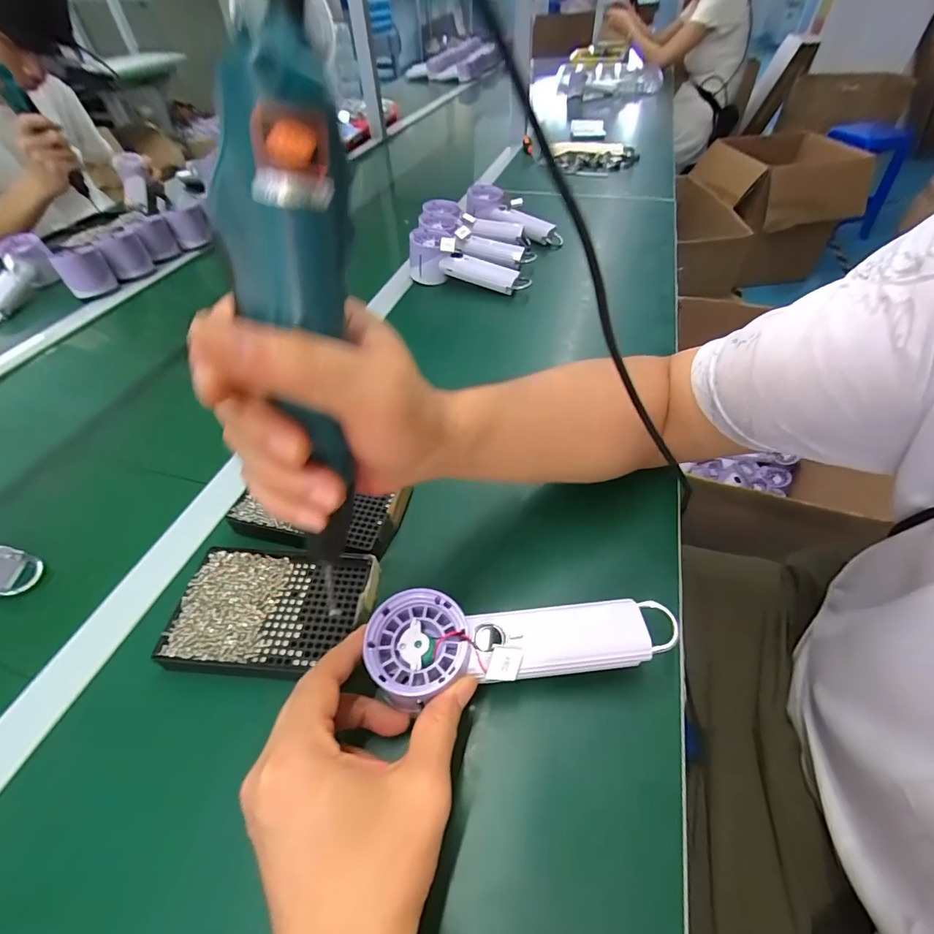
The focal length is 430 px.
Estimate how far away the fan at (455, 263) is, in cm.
65.0
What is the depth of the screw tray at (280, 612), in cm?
31.8
